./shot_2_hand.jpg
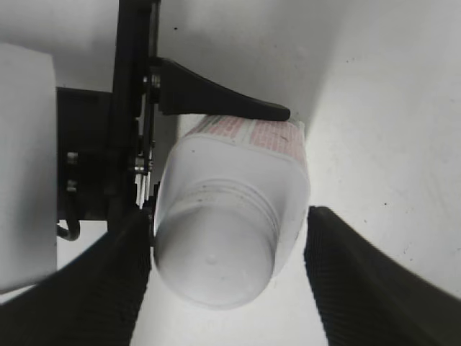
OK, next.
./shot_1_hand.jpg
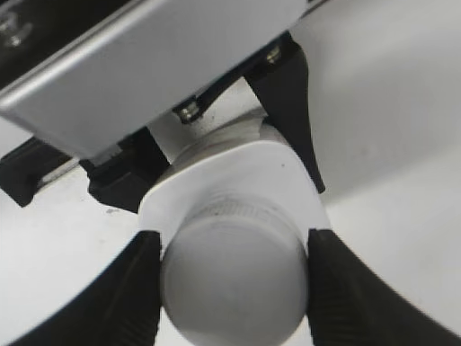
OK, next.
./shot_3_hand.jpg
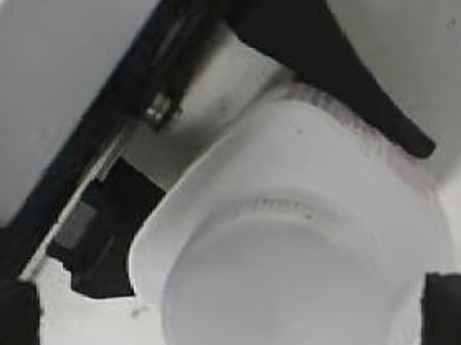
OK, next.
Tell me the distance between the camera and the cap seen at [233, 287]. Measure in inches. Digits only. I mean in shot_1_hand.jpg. 4.3
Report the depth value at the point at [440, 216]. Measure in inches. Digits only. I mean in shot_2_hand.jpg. 8.6
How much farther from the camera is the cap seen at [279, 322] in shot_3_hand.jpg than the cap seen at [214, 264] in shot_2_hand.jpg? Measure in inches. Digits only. 1.0
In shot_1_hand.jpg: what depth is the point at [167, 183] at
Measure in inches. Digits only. 5.3
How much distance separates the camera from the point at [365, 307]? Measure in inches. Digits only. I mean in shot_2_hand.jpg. 3.0
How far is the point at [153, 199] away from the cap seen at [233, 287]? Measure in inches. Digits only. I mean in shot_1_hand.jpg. 1.7
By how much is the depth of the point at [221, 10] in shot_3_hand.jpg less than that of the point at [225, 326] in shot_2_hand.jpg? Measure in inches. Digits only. 3.3
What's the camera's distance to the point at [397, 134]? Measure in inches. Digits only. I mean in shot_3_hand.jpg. 8.3
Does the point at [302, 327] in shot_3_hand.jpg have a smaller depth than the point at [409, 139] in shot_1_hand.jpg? yep
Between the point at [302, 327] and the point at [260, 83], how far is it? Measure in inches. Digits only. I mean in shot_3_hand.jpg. 5.1
